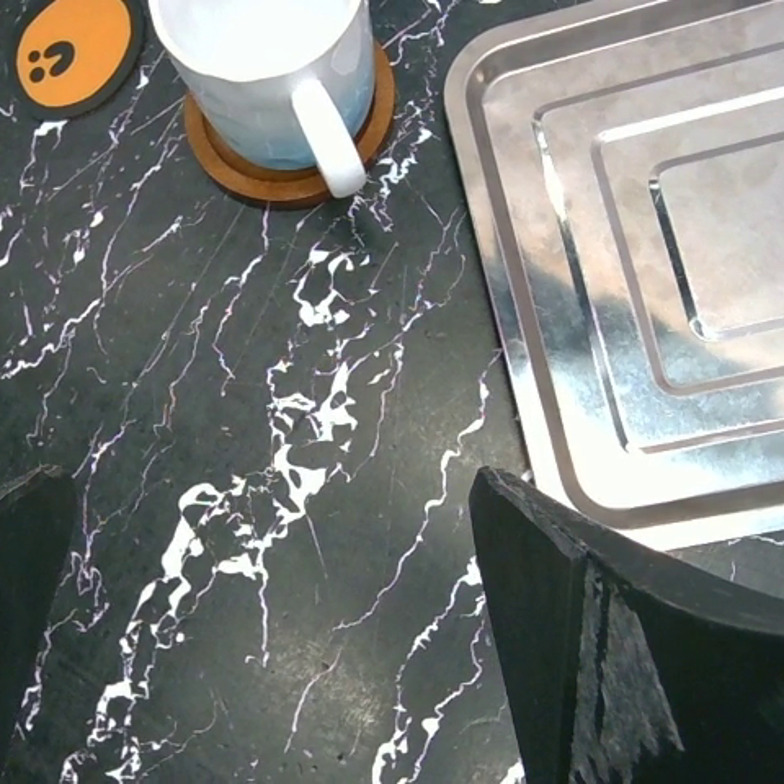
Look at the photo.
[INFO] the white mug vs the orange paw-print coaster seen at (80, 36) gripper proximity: The white mug.
